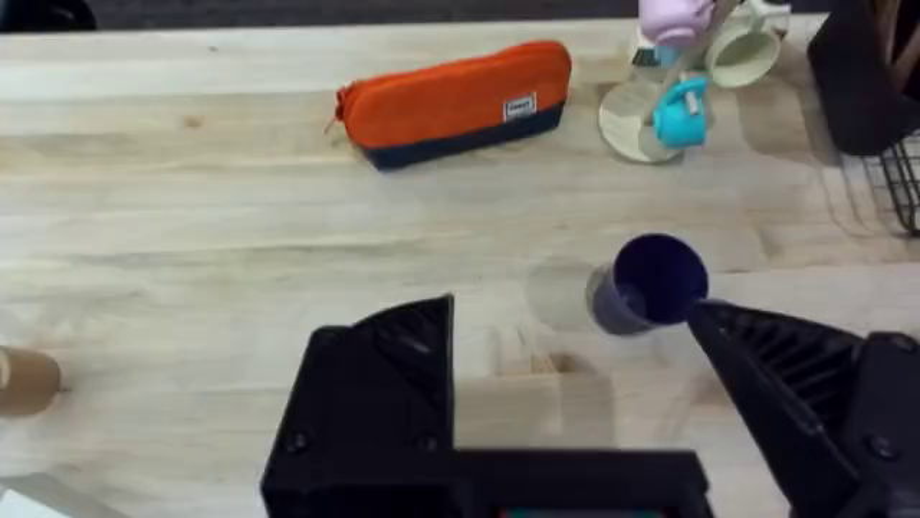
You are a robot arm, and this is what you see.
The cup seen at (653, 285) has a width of 75 millimetres.
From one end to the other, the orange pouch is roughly 230 millimetres.
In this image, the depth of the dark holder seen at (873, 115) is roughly 480 millimetres.
